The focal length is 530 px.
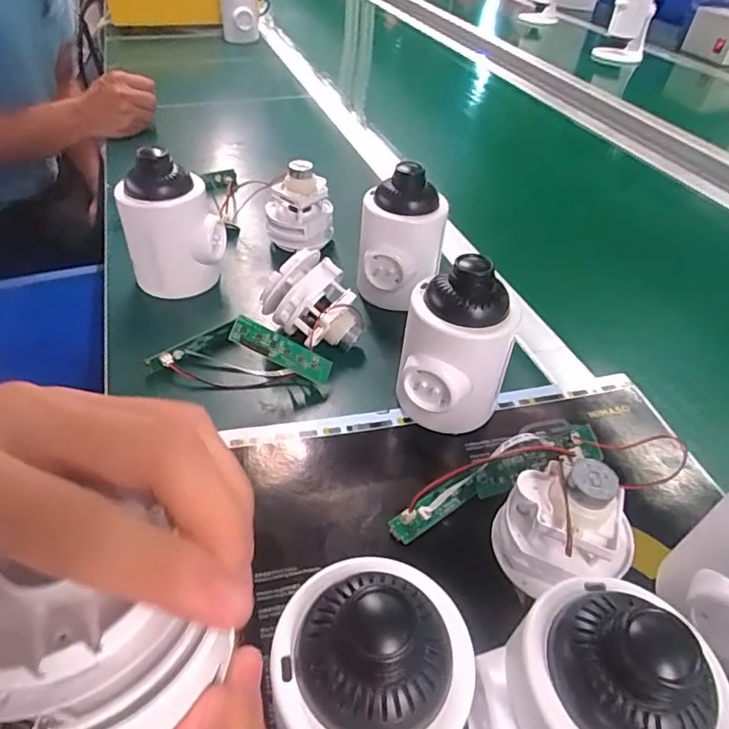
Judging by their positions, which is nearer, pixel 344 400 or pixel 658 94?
pixel 344 400

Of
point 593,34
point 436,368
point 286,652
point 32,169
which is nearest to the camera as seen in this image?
point 286,652

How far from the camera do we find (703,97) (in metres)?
1.205

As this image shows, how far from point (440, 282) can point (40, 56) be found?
0.864 metres

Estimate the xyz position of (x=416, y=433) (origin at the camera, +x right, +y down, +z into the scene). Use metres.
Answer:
(0.039, 0.052, 0.398)

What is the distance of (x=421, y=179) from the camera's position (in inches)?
17.46

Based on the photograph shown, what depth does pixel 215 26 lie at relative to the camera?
4.097ft

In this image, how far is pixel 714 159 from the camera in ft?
2.676

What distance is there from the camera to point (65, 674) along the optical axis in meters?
0.118

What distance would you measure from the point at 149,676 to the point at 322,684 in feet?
0.222

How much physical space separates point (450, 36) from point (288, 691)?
5.247ft

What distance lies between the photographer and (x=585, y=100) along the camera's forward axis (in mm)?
1045

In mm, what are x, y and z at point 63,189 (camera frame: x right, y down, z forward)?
(-621, -361, 1091)

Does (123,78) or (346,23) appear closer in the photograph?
(123,78)

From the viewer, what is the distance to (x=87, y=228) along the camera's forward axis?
1.133 metres

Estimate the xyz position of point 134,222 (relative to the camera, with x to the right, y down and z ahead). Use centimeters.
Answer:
(-19.4, -12.0, 44.6)

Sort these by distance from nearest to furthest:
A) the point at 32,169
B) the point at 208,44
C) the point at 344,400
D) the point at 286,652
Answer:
the point at 286,652 < the point at 344,400 < the point at 32,169 < the point at 208,44

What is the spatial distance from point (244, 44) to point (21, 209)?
621 millimetres

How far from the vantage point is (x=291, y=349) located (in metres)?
0.400

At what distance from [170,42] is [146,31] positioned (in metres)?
0.061

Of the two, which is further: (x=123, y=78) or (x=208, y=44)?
(x=208, y=44)

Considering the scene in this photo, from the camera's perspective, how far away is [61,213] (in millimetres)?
1113

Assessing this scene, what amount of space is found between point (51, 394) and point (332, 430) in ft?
0.834
